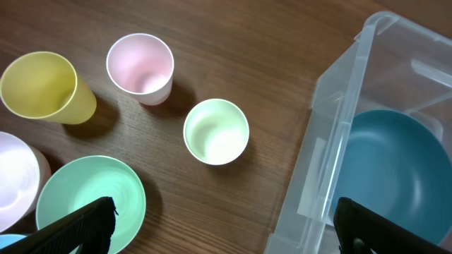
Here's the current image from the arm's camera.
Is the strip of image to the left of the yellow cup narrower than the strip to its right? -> yes
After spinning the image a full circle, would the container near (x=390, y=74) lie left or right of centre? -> right
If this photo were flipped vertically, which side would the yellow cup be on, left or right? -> left
